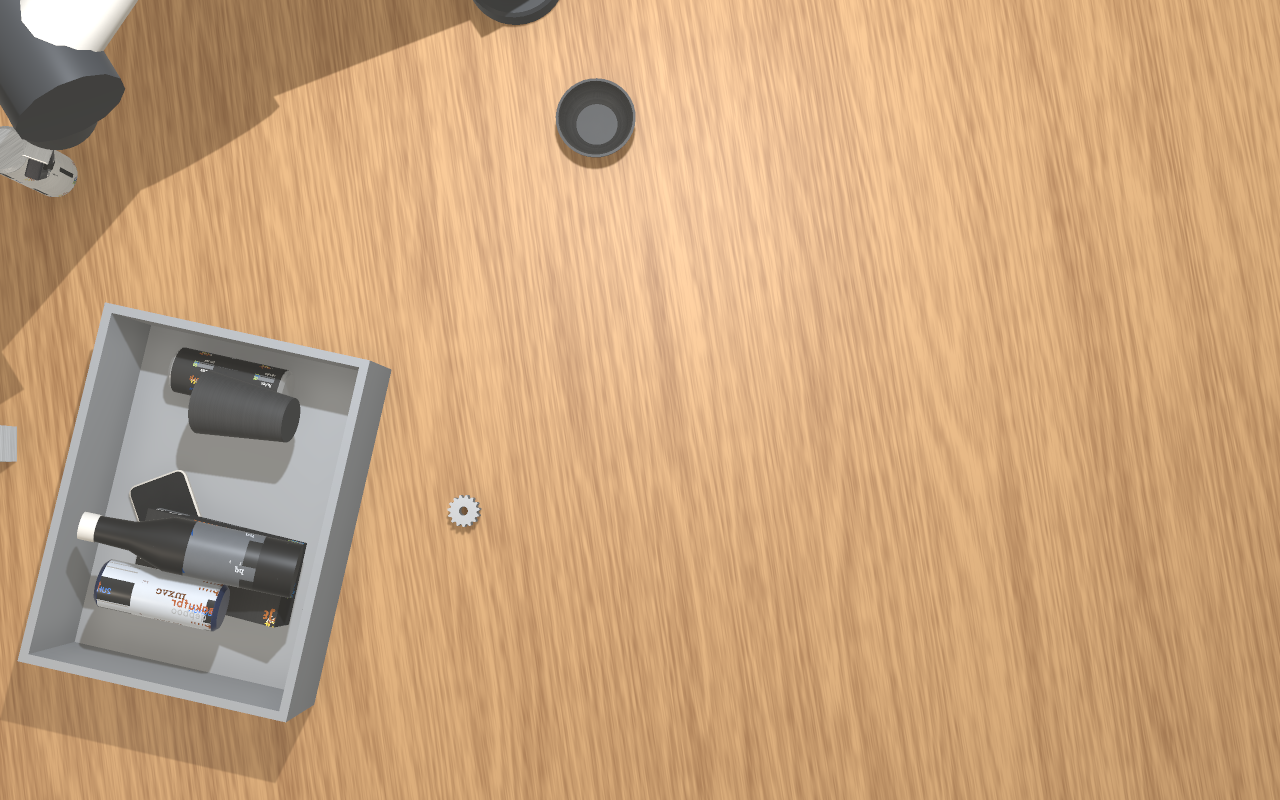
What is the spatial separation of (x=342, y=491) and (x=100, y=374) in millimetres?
298

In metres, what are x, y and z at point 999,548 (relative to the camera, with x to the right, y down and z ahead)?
(0.417, 0.172, 1.599)

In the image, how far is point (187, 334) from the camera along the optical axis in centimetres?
163.0

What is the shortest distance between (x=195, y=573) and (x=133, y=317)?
290 millimetres

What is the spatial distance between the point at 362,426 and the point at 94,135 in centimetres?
49.9

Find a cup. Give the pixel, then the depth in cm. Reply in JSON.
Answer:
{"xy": [241, 410], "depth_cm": 150.6}

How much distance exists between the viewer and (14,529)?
5.324 feet

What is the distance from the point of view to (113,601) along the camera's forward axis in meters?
1.488

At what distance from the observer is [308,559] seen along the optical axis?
63.42 inches

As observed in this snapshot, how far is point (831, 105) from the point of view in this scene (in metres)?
1.635

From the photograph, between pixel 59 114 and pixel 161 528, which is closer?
pixel 59 114

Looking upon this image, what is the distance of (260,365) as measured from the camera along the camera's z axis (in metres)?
1.589

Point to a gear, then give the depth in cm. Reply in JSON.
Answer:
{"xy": [458, 508], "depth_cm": 159.5}

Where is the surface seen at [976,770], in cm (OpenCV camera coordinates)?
(38.7, 42.6, 158.5)

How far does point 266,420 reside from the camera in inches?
59.26

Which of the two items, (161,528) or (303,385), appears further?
(303,385)

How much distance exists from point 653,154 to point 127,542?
73.5 centimetres

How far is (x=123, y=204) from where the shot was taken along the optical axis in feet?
5.393
